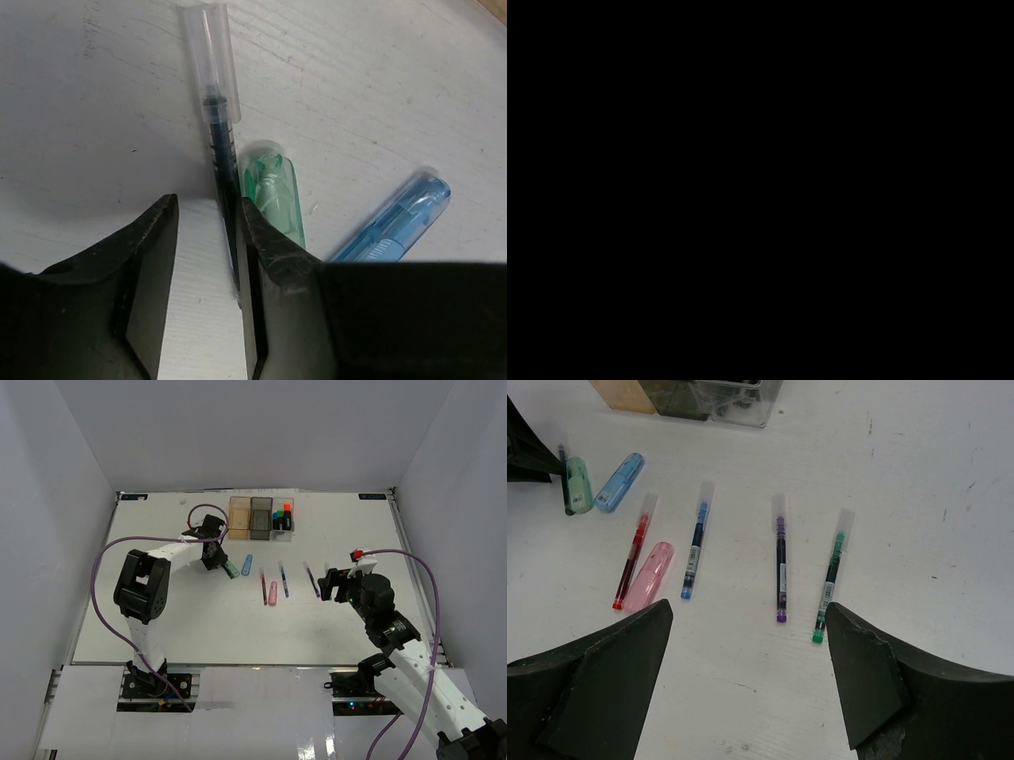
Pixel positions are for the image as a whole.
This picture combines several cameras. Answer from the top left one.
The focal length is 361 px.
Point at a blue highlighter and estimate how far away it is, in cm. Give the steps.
Position in the image: (399, 220)
Edges: (376, 210), (412, 246)
Apparent size = sqrt((412 - 376)^2 + (246 - 210)^2) = 51 px
Real size ≈ 2.4 cm
Depth = focal length * real size / apparent size = 361 * 2.4 / 51 = 17.0 cm
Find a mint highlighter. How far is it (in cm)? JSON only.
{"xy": [273, 192], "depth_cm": 15.3}
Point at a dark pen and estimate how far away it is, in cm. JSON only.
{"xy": [218, 119], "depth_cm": 13.6}
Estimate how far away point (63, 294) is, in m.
0.045
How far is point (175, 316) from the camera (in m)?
0.181
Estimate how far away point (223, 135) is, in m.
0.139
